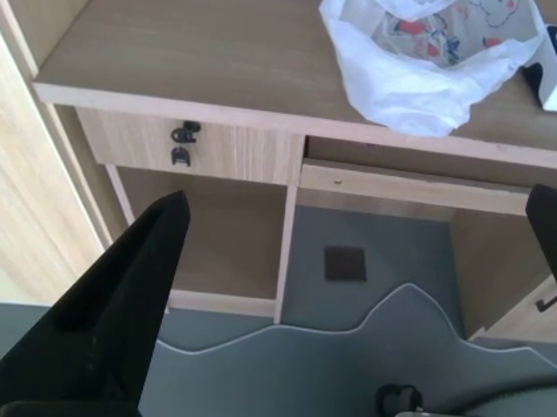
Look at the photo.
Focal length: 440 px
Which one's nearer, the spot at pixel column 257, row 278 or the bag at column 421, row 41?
the bag at column 421, row 41

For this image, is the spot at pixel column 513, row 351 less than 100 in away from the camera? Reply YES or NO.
YES

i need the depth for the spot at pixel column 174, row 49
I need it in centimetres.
~59.9 cm

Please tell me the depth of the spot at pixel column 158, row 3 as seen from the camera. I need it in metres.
~0.665 m

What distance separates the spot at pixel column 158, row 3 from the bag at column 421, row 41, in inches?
~15.7 in

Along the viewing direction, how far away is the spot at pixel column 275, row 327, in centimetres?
~109.9 cm

